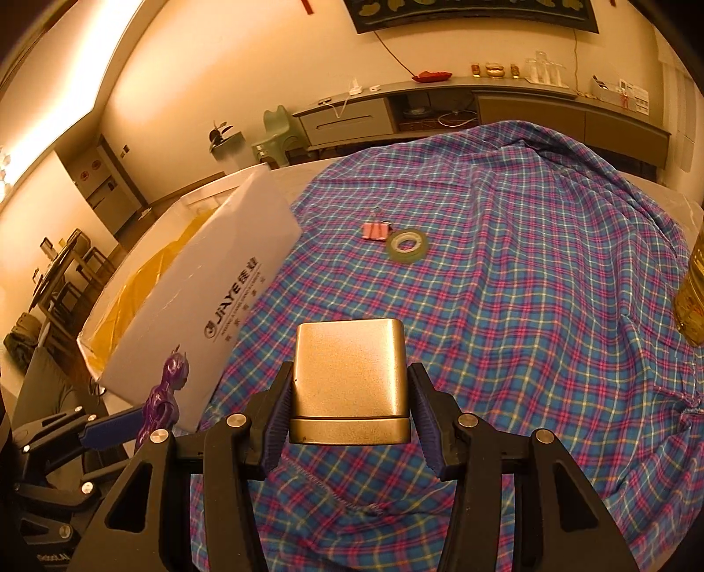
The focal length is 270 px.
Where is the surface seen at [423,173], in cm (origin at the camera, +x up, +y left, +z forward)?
(19.7, -11.4, 38.7)

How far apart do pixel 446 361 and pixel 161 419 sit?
0.194m

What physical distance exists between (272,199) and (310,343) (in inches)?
10.11

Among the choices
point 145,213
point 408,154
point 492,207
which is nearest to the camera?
point 492,207

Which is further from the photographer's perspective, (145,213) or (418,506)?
(145,213)

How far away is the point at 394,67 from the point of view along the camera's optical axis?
1.208 metres

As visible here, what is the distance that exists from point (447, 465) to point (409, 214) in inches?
12.40

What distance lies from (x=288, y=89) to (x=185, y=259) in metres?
2.082

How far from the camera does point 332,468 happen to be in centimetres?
17.3

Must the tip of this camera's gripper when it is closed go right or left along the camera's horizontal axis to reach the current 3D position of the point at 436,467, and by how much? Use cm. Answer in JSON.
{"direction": "right", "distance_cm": 2.4}

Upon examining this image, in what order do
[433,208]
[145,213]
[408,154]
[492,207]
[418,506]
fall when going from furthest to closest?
[145,213]
[408,154]
[433,208]
[492,207]
[418,506]

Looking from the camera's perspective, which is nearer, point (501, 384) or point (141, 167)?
point (501, 384)

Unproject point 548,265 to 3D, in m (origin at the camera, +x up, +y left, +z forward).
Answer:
(0.031, -0.186, 0.206)

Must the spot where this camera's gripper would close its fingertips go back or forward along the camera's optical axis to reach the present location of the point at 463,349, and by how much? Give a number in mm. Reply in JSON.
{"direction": "forward", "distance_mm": 68}

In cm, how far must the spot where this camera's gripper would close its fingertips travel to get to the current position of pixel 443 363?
9.9

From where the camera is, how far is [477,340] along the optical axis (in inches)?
7.87

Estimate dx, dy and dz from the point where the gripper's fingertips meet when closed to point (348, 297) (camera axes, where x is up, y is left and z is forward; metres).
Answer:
(0.037, 0.005, 0.147)

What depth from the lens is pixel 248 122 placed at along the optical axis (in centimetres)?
193.0

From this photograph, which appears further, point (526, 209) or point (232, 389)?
point (526, 209)

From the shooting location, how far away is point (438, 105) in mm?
1300

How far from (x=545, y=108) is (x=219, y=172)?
3.147 metres

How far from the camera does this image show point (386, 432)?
8.7cm

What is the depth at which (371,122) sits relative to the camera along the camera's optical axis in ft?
4.340

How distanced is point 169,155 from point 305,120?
2587 millimetres

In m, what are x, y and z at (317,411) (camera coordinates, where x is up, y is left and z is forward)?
(-0.042, 0.013, 0.095)

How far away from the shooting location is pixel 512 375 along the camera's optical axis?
0.511ft

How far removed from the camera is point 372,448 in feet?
0.575
